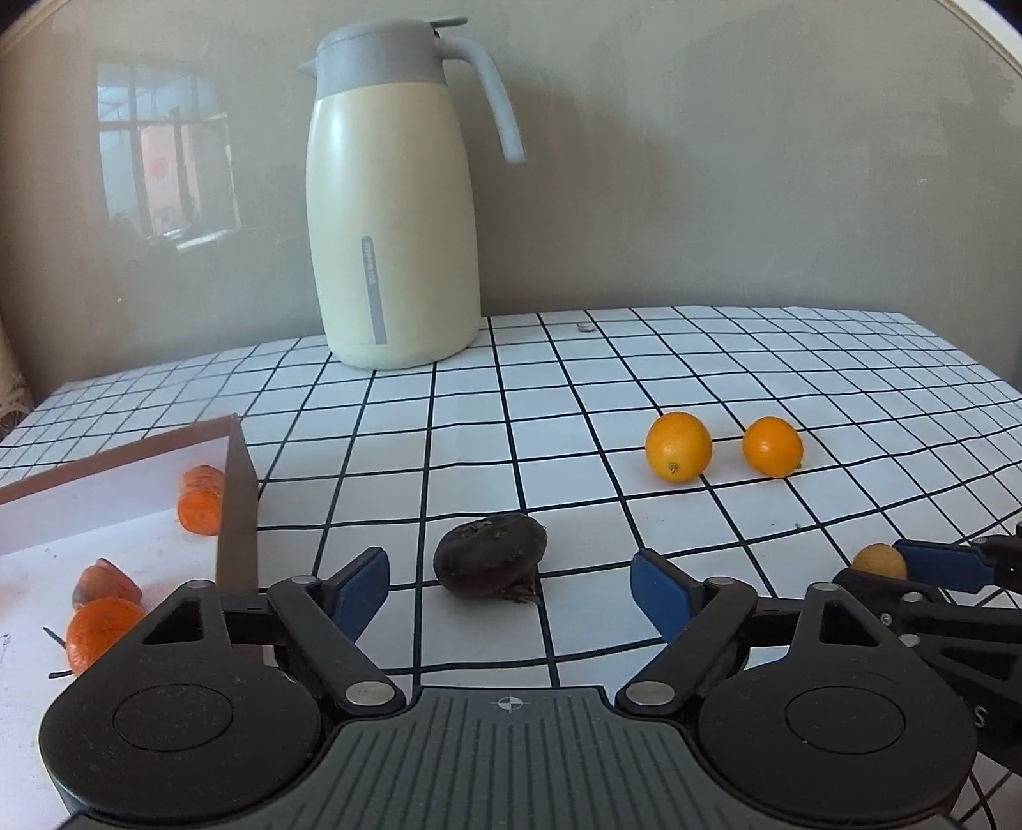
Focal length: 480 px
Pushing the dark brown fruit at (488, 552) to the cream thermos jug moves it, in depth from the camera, farther
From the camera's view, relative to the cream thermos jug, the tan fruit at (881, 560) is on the right.
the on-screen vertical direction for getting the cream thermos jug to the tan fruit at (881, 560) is down
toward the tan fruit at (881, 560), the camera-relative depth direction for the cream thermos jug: closer
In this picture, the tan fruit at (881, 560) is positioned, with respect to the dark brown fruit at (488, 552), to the right.
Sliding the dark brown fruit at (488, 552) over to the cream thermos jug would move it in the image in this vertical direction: up.
